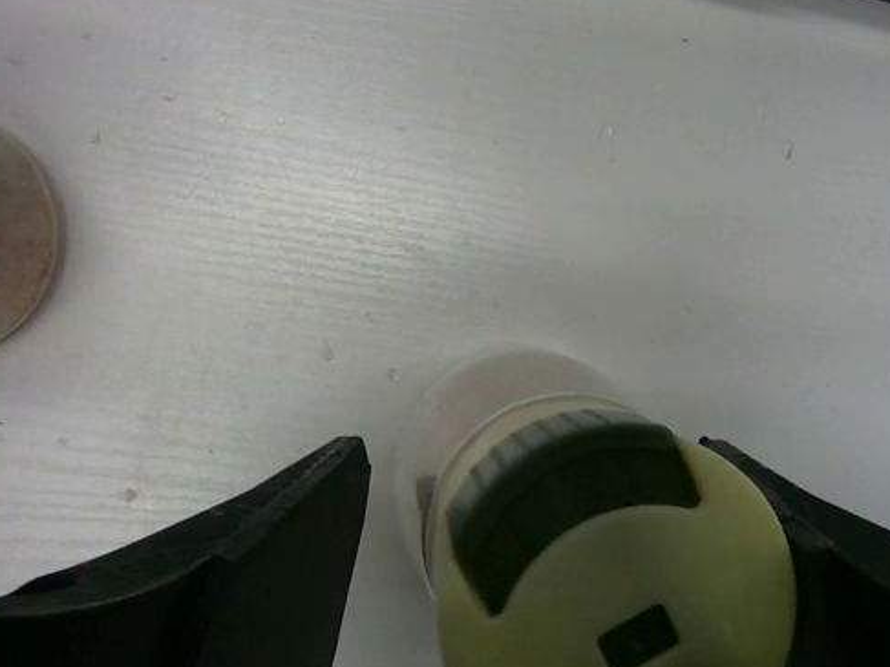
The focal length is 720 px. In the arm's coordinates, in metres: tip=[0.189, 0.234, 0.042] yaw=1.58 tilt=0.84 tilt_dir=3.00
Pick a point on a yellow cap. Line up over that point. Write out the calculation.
Yellow cap: at (616, 624)
Spot straight below the gripper: (527, 455)
Gap right in the picture ≈ 0.001 m
Gap up in the picture ≈ -0.008 m
Picture right, in the arm's axes = (cos(yaw), sin(yaw)) = (cos(1.58), sin(1.58)) = (-0.009, 1.000)
Picture up, in the arm's axes = (-sin(yaw), cos(yaw)) = (-1.000, -0.009)
Move = gap right × picture right + gap up × picture up = 0.001 × (-0.009, 1.000) + (-0.008) × (-1.000, -0.009) = (0.008, 0.001) m
New position = tip + move = (0.189, 0.234) + (0.008, 0.001) = (0.197, 0.235) m
Distance to move = √(0.008² + 0.001²) = 0.008 m
Lined up before the move (within 0.02 m)? 0.008 < 0.02, so yes
